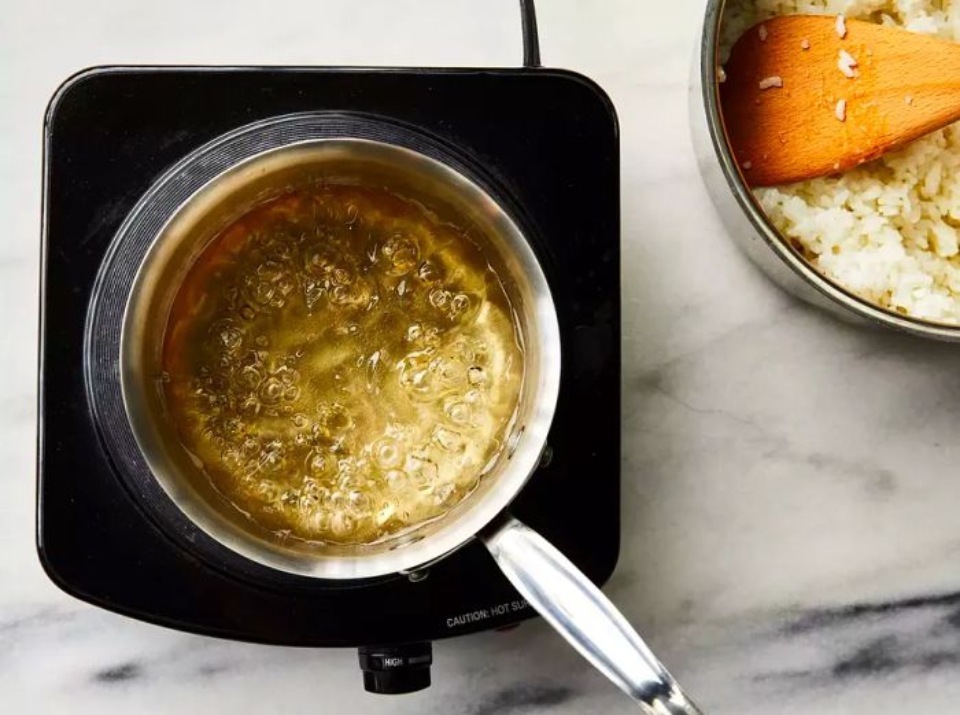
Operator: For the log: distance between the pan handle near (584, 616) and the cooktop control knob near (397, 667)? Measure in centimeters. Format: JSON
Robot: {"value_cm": 12.6}
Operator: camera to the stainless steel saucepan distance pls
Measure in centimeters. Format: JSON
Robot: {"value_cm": 60.5}
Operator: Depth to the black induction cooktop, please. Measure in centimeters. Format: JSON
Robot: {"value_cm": 67.1}
